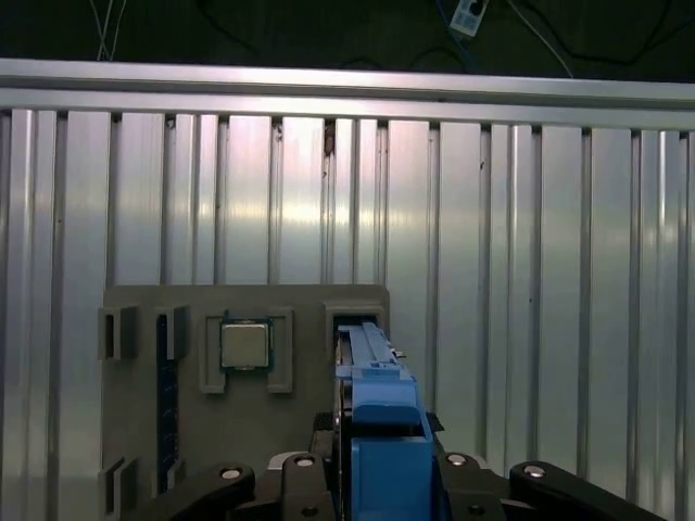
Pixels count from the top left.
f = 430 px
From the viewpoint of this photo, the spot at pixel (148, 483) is 30 cm away.
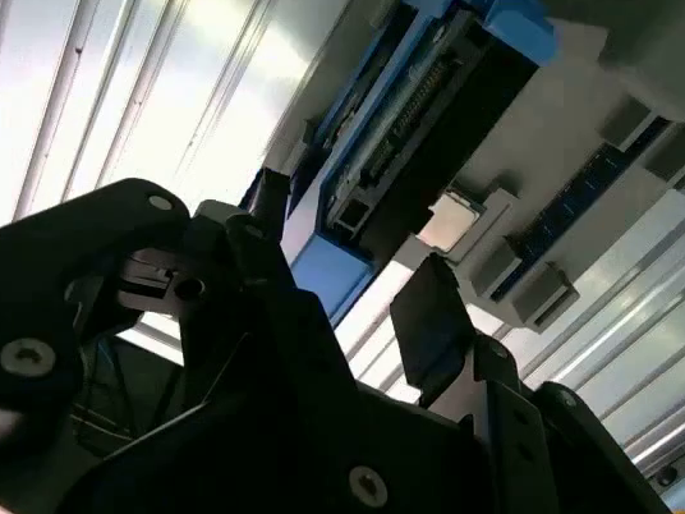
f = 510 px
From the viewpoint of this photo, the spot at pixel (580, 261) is 27 cm away.
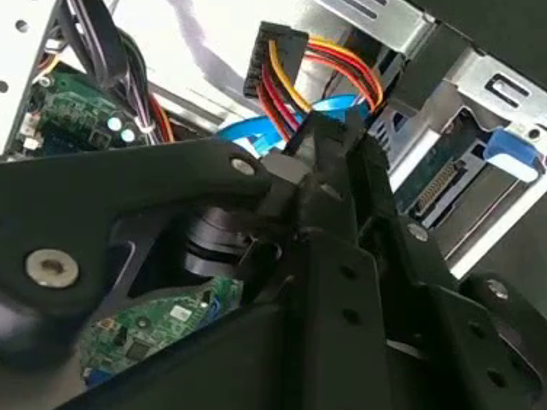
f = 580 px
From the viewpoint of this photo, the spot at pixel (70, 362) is 7 cm away.
